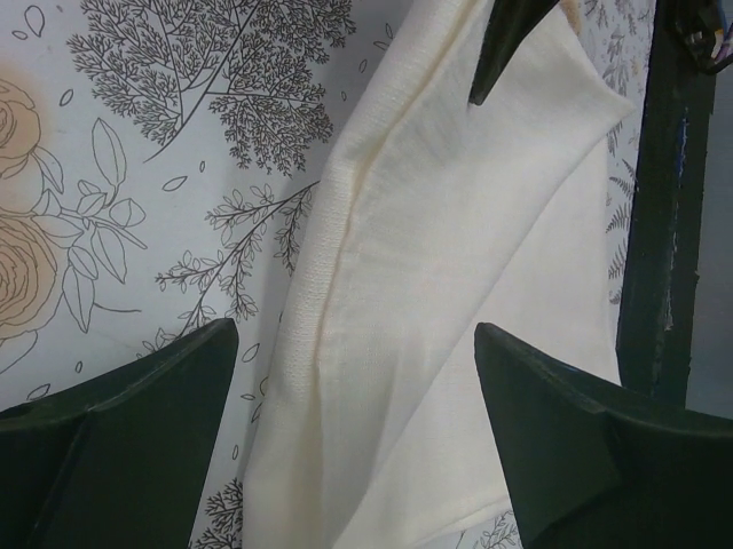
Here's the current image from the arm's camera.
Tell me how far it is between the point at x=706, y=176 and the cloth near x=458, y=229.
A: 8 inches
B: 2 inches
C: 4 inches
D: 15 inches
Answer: D: 15 inches
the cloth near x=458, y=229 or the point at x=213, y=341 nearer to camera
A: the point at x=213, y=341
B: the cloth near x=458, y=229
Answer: A: the point at x=213, y=341
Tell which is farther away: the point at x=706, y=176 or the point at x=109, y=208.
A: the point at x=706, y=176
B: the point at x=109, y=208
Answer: A: the point at x=706, y=176
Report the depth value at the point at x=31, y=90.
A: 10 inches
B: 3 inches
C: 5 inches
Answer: C: 5 inches
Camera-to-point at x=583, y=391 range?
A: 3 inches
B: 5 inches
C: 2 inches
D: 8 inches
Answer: A: 3 inches
